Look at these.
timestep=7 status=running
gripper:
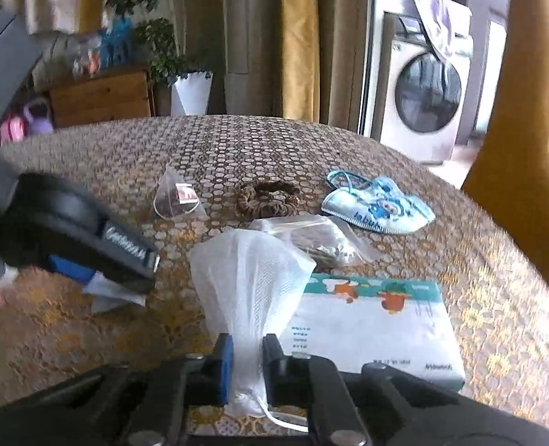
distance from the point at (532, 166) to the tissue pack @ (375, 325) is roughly 55.5 cm
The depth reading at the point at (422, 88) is 160.5 cm.
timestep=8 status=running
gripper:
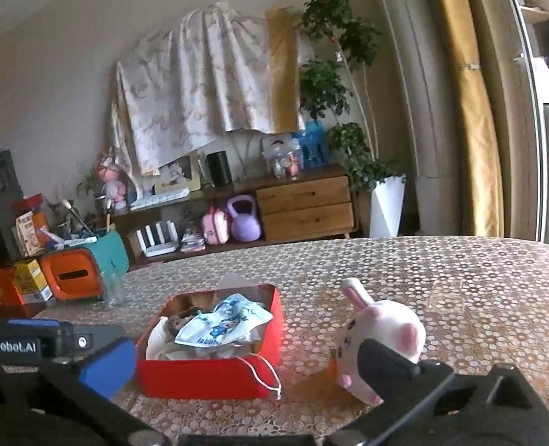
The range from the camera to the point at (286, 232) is 190.1 cm.
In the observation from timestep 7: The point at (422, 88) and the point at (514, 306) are 168.8 cm apart.
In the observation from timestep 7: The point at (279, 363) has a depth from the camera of 9.7 cm.
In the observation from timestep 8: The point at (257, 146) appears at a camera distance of 212.6 cm.
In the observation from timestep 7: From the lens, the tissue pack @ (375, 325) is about 19.0 cm away.
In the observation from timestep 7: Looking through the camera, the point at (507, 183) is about 55.6 cm away.
